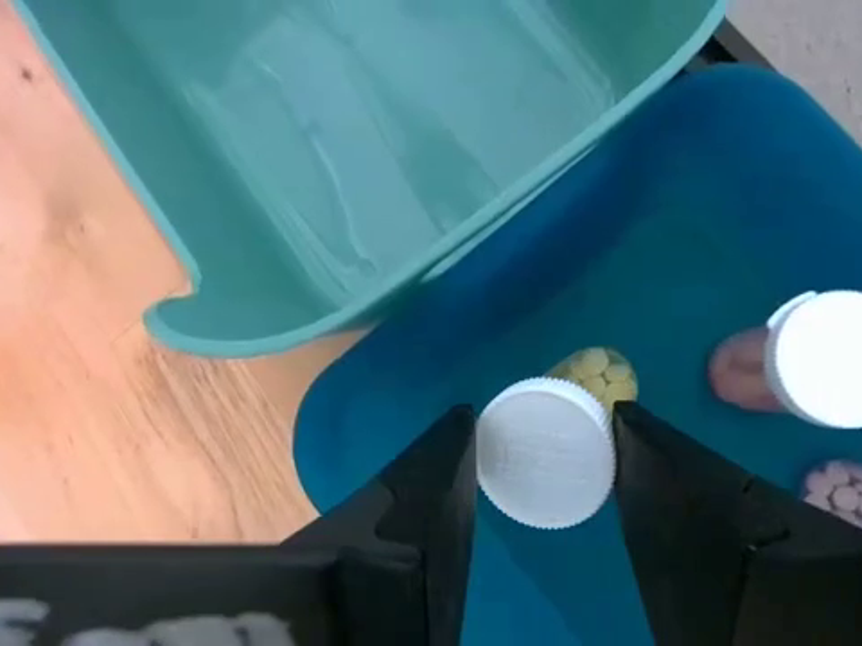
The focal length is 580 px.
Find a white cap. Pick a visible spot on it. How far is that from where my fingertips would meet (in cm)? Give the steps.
Where the fingertips would meet: pixel (539, 425), depth ≈ 10.9 cm
White cap: pixel (546, 456), depth ≈ 9.9 cm
Forward = object depth − fingertip depth = 9.9 − 10.9 = -1.0 cm
Right of the fingertips ≈ 0.0 cm
Down from the fingertips ≈ 0.4 cm
Total distance = √(forward² + right² + down²) = √((-1.0)² + 0.0² + 0.4²) = 1.1 cm
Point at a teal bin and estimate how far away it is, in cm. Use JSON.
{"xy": [334, 131], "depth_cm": 19.2}
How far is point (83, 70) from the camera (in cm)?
15.7
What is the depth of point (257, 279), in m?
0.160
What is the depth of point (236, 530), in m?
0.184
